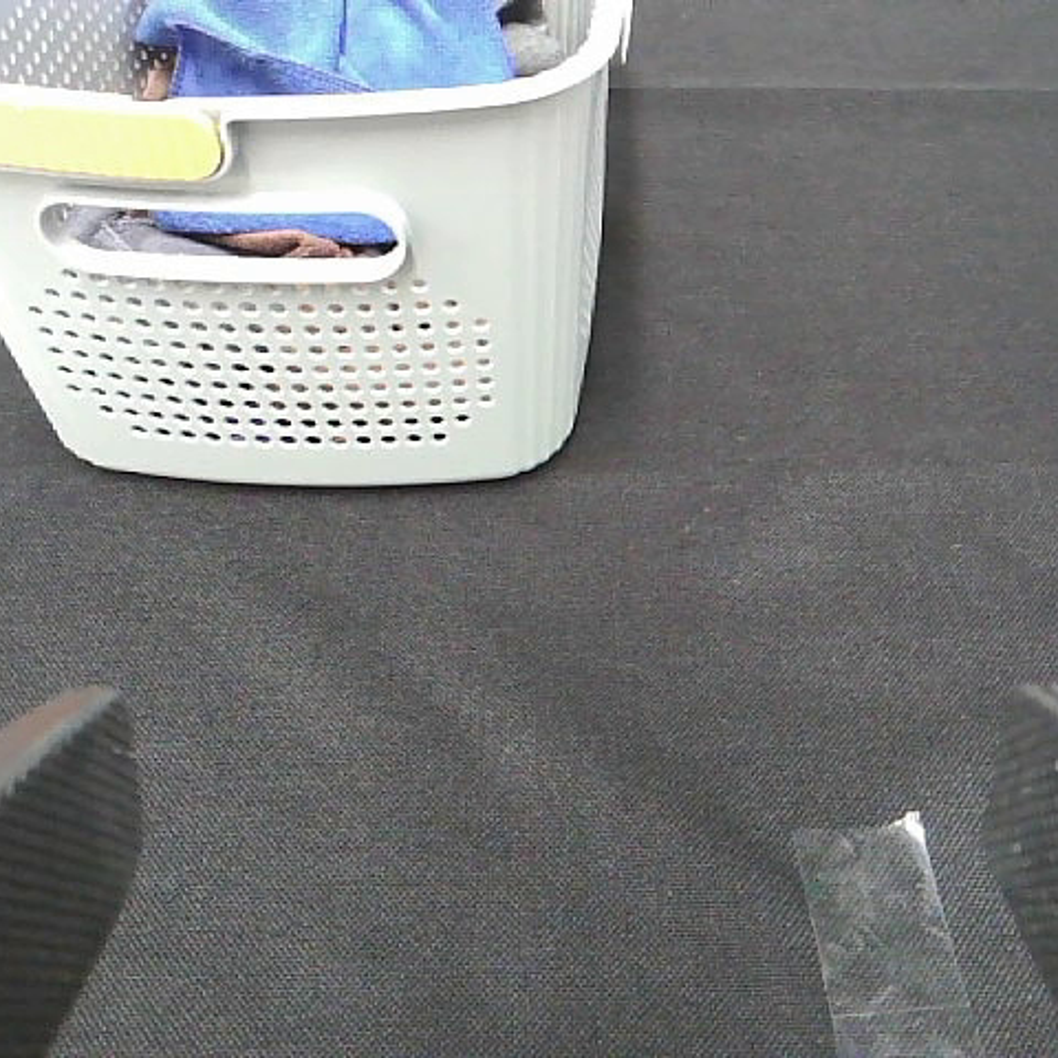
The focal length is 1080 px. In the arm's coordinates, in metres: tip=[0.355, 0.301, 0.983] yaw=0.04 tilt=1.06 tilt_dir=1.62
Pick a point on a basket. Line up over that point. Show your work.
Basket: at (311, 331)
Spot straight below the gripper: below the image
Gap right in the image ≈ -0.091 m
Gap up in the image ≈ 0.241 m
Image right, in the arm's axes = (cos(yaw), sin(yaw)) = (cos(0.04), sin(0.04)) = (0.999, 0.040)
Image up, in the arm's axes = (-sin(yaw), cos(yaw)) = (-0.040, 0.999)
Move = gap right × image right + gap up × image up = -0.091 × (0.999, 0.040) + 0.241 × (-0.040, 0.999) = (-0.101, 0.237) m
Target = tip + move = (0.355, 0.301) + (-0.101, 0.237) = (0.254, 0.538) m
Distance to move = √((-0.101)² + 0.237²) = 0.258 m
Lined up before moving (within 0.02 m)? 0.258 ≥ 0.02, so no
